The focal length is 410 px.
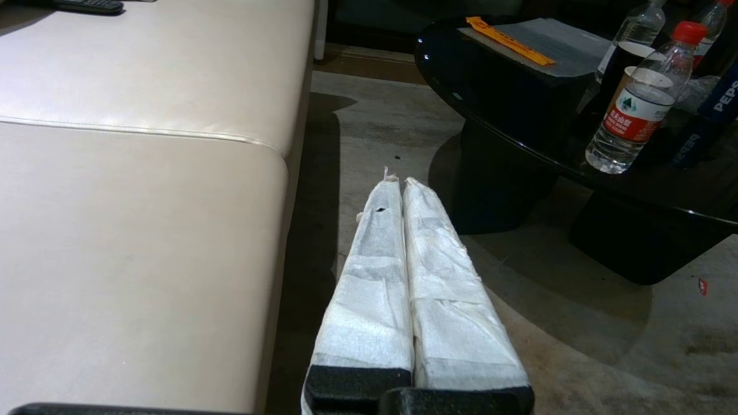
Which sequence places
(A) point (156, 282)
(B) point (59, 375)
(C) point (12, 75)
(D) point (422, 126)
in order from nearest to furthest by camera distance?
(B) point (59, 375) < (A) point (156, 282) < (C) point (12, 75) < (D) point (422, 126)

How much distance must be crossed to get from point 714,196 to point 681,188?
47 mm

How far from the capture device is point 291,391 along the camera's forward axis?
0.73m

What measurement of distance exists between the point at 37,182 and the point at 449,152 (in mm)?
1193

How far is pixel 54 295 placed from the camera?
0.33 meters

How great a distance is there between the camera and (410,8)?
6.255 ft

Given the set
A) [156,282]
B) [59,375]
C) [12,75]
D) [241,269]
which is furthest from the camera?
[12,75]

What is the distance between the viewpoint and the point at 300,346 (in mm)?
804

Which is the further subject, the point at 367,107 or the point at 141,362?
the point at 367,107

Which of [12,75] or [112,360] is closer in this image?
[112,360]

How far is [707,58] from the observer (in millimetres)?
912

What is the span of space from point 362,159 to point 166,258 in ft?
3.22

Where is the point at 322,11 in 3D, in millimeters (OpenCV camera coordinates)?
(-191, -802, 1693)

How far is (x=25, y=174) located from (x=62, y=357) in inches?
9.83

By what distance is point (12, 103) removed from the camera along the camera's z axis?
54.6 cm

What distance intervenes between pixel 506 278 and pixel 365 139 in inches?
26.36

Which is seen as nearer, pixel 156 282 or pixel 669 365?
pixel 156 282

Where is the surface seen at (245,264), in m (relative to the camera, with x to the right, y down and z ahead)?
(-0.119, 0.055, 0.393)

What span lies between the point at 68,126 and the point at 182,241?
275mm

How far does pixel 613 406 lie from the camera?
815mm

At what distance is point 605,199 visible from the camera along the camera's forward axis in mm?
1037

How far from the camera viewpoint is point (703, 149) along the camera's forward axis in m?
0.76

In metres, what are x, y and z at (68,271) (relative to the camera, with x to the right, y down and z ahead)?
(-0.259, 0.055, 0.347)
